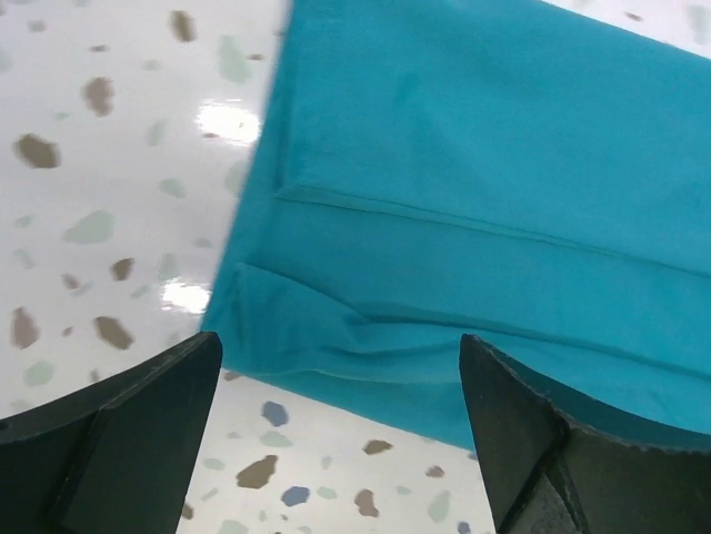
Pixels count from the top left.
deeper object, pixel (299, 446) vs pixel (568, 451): pixel (299, 446)
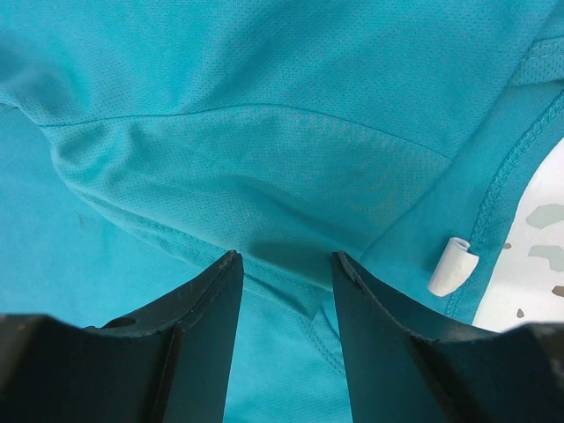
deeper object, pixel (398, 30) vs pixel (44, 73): pixel (44, 73)
